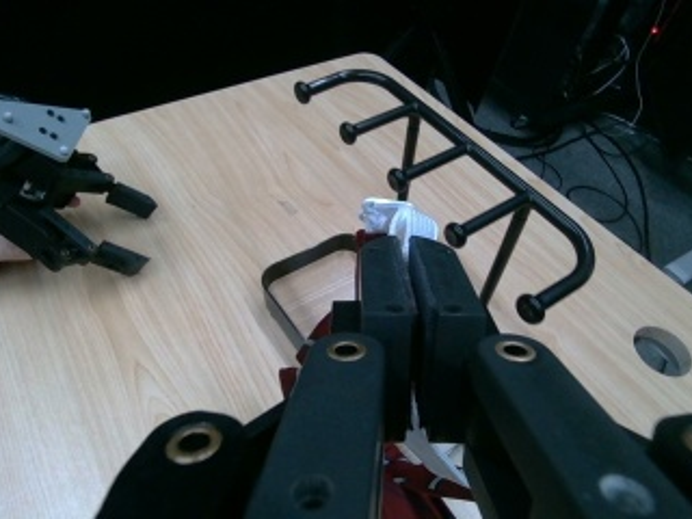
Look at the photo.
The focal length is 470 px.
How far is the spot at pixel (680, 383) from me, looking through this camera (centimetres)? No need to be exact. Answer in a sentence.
The spot at pixel (680, 383) sits 38 centimetres from the camera.
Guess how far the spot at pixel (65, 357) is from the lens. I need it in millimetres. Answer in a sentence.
The spot at pixel (65, 357) has a depth from the camera of 363 millimetres.
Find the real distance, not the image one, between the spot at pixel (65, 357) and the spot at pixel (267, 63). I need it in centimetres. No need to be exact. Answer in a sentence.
The straight-line distance between the spot at pixel (65, 357) and the spot at pixel (267, 63) is 107 centimetres.
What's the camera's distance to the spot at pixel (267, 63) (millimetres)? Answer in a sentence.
The camera sees the spot at pixel (267, 63) at a depth of 1253 millimetres.
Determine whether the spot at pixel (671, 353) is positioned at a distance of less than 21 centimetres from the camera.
No
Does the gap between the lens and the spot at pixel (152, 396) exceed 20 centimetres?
Yes
